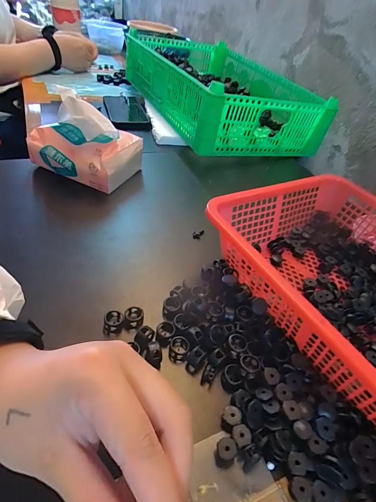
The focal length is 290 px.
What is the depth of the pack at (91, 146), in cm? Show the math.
Endpoints: (26, 105), (130, 178)
Physical span ≈ 18.1 cm
Span in pixels = √((130 - 26)² + (178 - 105)²) = 127 px
Distance from the camera = focal length × physical span / span in pixels = 290 × 18.1 / 127 = 41.3 cm
